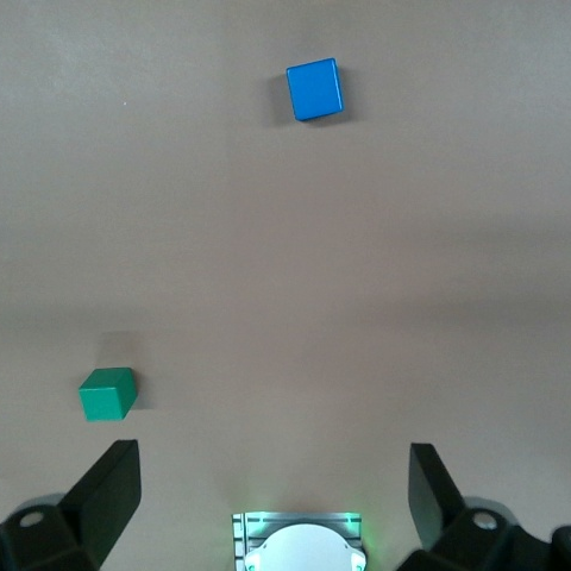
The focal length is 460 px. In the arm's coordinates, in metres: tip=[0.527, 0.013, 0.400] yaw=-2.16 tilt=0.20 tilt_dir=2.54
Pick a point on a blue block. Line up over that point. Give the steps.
Blue block: at (313, 82)
Spot straight below the gripper: (297, 232)
Gap right in the picture ≈ 0.020 m
Gap up in the picture ≈ 0.159 m
Picture right, in the arm's axes = (cos(yaw), sin(yaw)) = (cos(-2.16), sin(-2.16)) = (-0.556, -0.831)
Picture up, in the arm's axes = (-sin(yaw), cos(yaw)) = (0.831, -0.556)
Move = gap right × picture right + gap up × picture up = 0.020 × (-0.556, -0.831) + 0.159 × (0.831, -0.556) = (0.121, -0.105) m
New position = tip + move = (0.527, 0.013) + (0.121, -0.105) = (0.648, -0.092) m
Length of the move = √(0.121² + (-0.105)²) = 0.160 m
Already lined up (within 0.02 m)? 0.160 ≥ 0.02, so no
